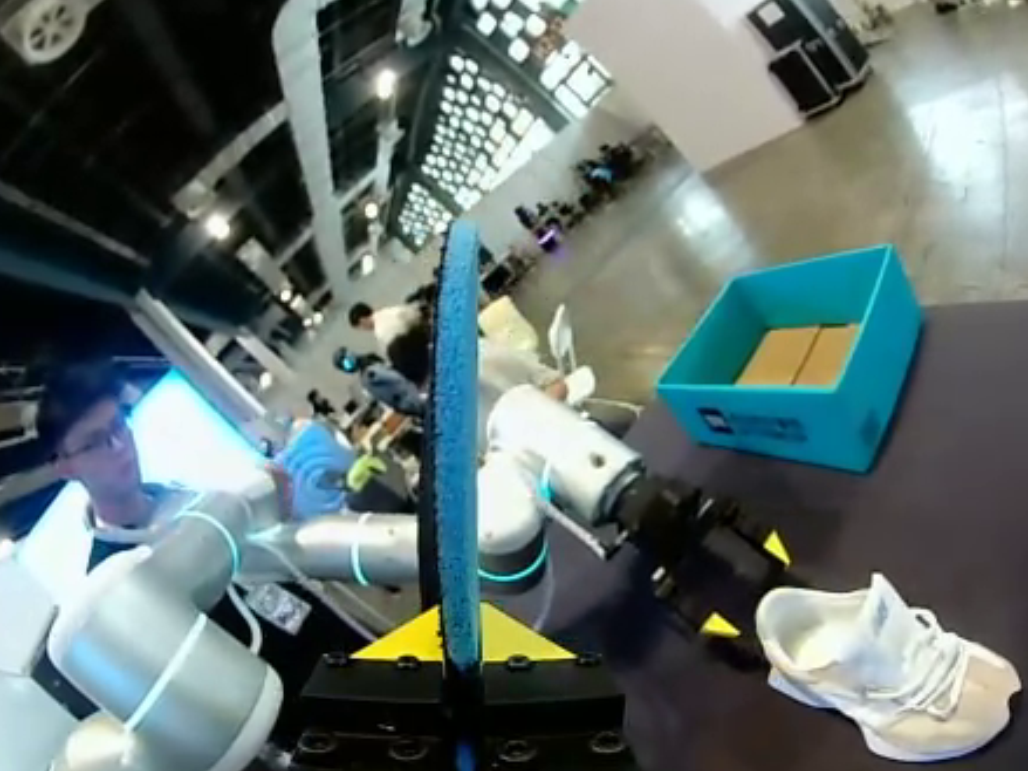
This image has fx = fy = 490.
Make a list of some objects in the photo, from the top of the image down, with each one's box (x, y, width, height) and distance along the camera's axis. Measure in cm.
1. teal box: [658, 246, 265, 227], 44.9 cm
2. brown cardboard box: [794, 323, 65, 64], 64.6 cm
3. brown cardboard box: [735, 326, 85, 61], 75.4 cm
4. bright monitor screen: [16, 370, 251, 228], 163.7 cm

